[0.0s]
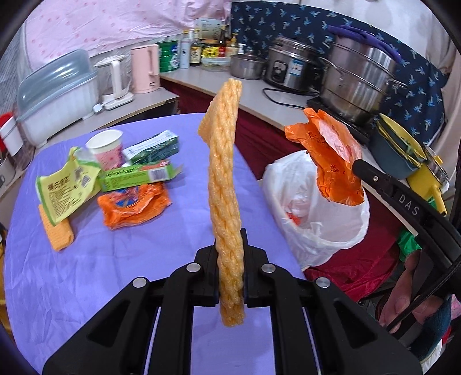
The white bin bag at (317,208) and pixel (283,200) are 109 millimeters apart.
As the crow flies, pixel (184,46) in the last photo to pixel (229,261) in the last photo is 1071 millimeters.
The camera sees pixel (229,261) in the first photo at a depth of 76 millimeters.
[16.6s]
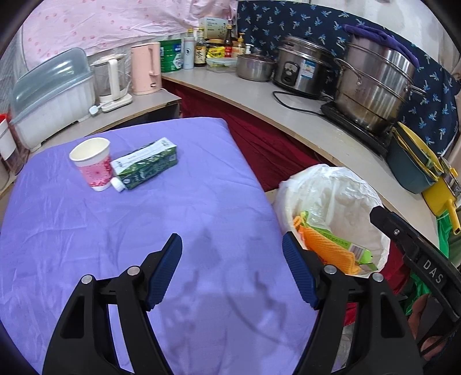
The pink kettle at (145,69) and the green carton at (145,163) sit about 589 millimeters from each other.
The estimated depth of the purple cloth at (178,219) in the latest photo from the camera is 260 millimeters.
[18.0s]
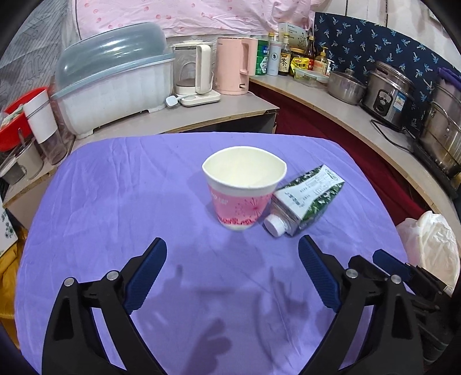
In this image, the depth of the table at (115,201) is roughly 215 millimeters.
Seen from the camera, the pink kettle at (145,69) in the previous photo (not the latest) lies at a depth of 568 millimeters.
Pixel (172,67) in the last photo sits 431 millimeters from the camera.
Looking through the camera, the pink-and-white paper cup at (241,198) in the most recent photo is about 162 millimeters away.
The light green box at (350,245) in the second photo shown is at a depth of 240 millimeters.
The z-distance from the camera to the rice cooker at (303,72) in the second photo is 568 millimeters.
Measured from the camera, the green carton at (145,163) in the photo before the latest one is 272 millimeters away.
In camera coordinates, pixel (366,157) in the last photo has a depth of 423 millimeters.
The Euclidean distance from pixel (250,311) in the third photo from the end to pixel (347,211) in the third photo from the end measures 343 millimeters.
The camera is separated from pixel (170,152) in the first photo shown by 371 millimeters.
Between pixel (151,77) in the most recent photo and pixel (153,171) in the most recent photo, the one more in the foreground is pixel (153,171) in the most recent photo.
